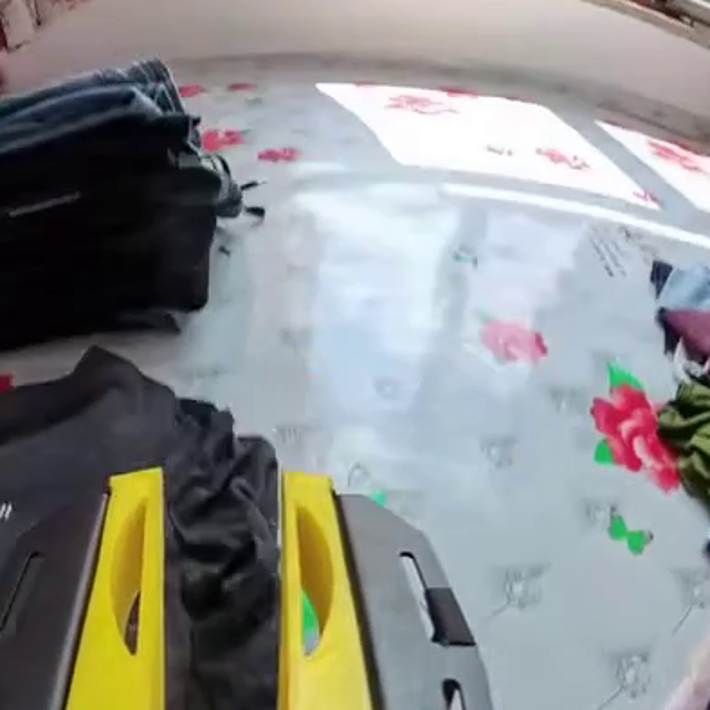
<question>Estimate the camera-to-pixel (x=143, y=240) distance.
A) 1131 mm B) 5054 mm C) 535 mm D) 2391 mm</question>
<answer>C</answer>
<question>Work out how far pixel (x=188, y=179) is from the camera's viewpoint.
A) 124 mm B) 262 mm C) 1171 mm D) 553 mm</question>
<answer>D</answer>
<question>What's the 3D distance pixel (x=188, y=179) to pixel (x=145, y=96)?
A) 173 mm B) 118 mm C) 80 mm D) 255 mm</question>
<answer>B</answer>
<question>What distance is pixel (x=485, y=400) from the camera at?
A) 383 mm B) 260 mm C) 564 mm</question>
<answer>C</answer>
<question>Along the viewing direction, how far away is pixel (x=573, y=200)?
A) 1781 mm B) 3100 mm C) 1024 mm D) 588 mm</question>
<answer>C</answer>
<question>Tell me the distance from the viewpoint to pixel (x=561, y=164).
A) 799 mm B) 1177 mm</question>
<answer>B</answer>
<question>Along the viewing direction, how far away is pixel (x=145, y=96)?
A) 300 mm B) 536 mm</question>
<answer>B</answer>
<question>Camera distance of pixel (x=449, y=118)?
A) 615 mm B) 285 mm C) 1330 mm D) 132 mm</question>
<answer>C</answer>
